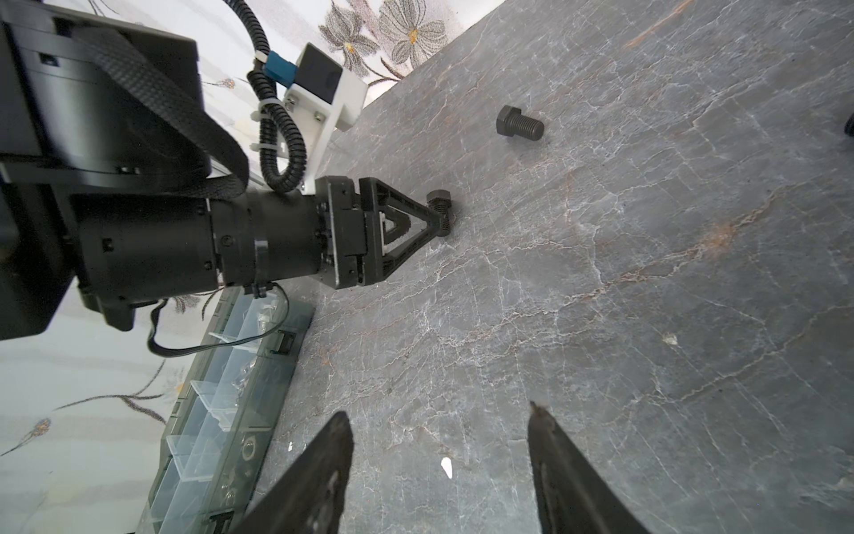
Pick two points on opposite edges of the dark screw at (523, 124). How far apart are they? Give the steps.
Physical size ≈ 4.2 cm
Edge pixels: (497, 118), (543, 130)
Size in pixels = sqrt((543 - 497)^2 + (130 - 118)^2) = 48 px
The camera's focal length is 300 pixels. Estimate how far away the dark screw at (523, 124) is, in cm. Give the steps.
Distance = focal length * physical size / size in pixels = 300 * 4.2 / 48 = 26.2 cm
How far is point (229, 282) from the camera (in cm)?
17.4
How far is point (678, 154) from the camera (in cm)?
19.1
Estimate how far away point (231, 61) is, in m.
0.540
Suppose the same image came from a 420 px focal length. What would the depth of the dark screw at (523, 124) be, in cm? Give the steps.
Distance = focal length * physical size / size in pixels = 420 * 4.2 / 48 = 36.8 cm
